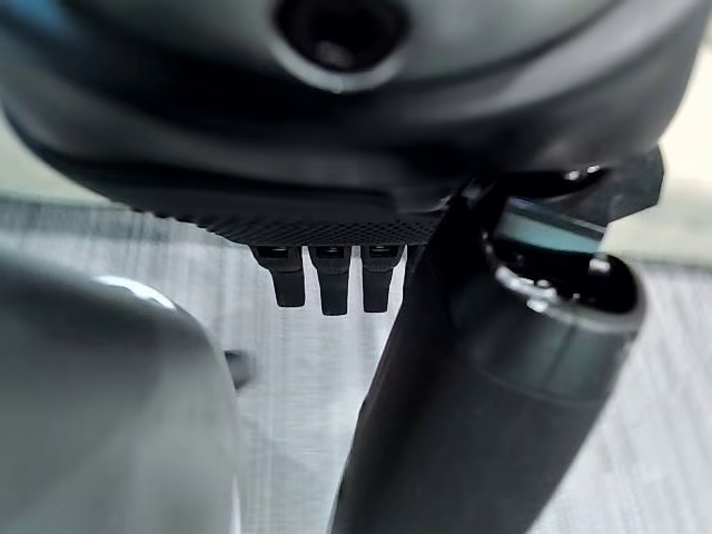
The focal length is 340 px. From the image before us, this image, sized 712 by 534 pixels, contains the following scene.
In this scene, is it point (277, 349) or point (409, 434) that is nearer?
point (409, 434)

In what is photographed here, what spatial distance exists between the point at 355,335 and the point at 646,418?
681 millimetres

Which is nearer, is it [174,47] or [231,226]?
[174,47]

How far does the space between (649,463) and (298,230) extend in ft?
3.17

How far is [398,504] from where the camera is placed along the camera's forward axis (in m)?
0.07

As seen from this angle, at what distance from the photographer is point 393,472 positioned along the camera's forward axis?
6.5 centimetres

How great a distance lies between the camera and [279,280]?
0.14 metres

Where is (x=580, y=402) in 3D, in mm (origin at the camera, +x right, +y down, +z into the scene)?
(31, 18, 51)

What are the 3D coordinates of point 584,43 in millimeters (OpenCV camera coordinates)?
(27, -30, 42)

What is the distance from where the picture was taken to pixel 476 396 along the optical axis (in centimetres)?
5.4

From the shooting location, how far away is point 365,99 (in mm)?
46

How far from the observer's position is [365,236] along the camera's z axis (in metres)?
0.08

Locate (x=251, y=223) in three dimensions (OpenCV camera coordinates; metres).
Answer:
(-0.024, -0.011, 0.066)

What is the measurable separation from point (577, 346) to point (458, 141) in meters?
0.03

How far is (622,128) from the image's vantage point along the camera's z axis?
2.04 inches

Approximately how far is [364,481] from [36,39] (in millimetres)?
88

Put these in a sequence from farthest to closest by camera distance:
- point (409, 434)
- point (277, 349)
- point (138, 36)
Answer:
point (277, 349), point (409, 434), point (138, 36)

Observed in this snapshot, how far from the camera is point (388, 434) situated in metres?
0.07

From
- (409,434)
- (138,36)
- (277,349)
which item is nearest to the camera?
(138,36)

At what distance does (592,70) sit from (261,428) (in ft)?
2.00

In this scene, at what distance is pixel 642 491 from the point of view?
68.6 centimetres

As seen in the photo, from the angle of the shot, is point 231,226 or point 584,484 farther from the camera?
point 584,484
